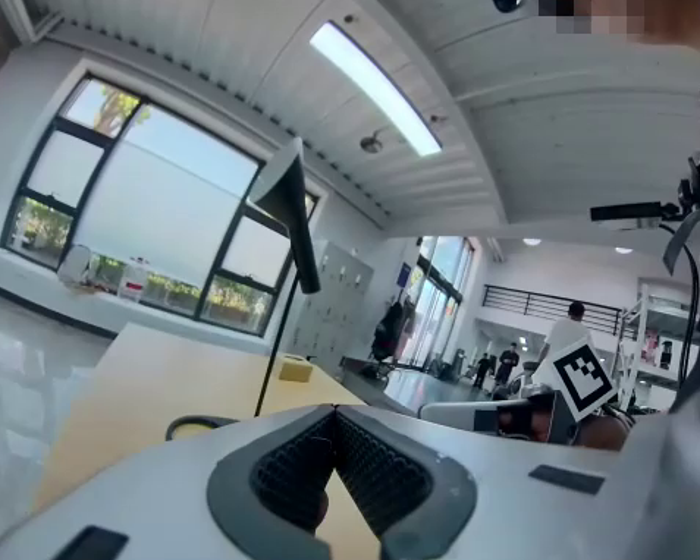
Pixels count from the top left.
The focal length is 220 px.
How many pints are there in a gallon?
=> Eight pints
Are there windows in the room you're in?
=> Yes, there are.
Estimate how far the lamp seen at (292, 211) lies from the point at (201, 178) in the physical scene. I need it in m.
=> 2.68
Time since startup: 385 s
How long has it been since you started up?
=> 385 seconds
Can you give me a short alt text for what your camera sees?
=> A robot gripper over a light wooden table in a bright, open workspace with people in the background.
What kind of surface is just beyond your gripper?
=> A light wooden tabletop
